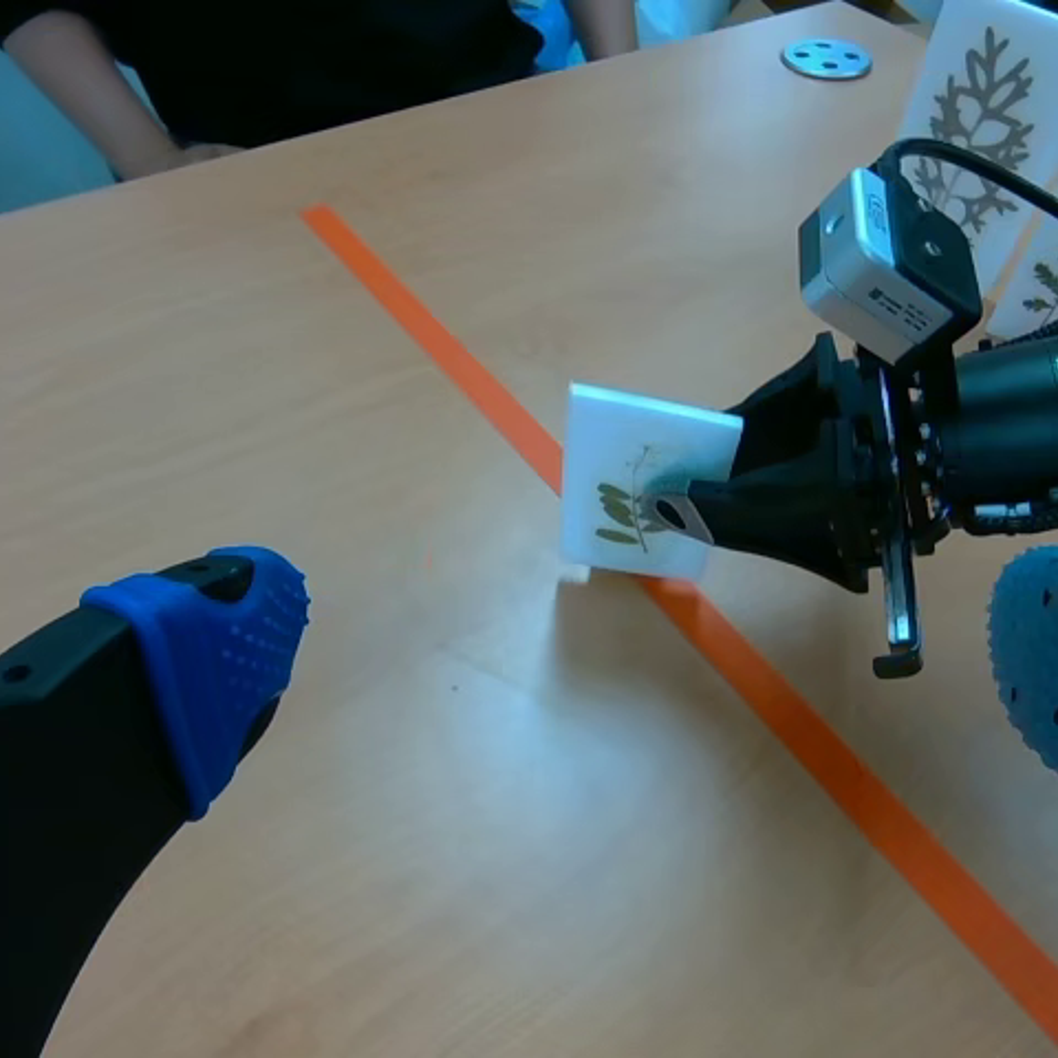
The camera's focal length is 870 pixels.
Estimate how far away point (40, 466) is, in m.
0.41
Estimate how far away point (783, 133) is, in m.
0.65
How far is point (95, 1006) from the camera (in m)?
0.27
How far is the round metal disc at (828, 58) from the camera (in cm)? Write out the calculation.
Actual size ≈ 7.7 cm
Edge pixels: (783, 58), (871, 58)
Size in pixels = 871 - 783 = 88 px
Depth = focal length × actual size / size in pixels = 870 × 7.7 / 88 = 76.1 cm
